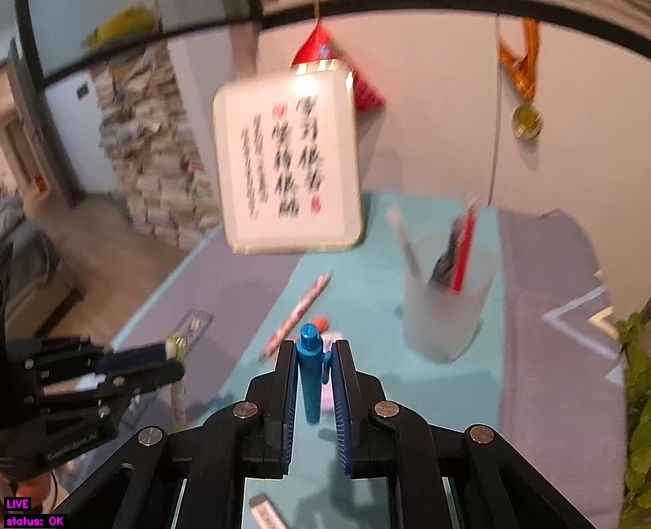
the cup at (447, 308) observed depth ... 219 mm
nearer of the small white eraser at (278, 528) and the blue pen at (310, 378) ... the blue pen
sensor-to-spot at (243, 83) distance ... 362 mm
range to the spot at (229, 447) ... 60 mm
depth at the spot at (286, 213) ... 405 mm
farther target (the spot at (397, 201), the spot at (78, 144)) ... the spot at (78, 144)
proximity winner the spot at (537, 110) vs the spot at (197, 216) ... the spot at (537, 110)
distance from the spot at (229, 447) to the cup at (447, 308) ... 196 mm
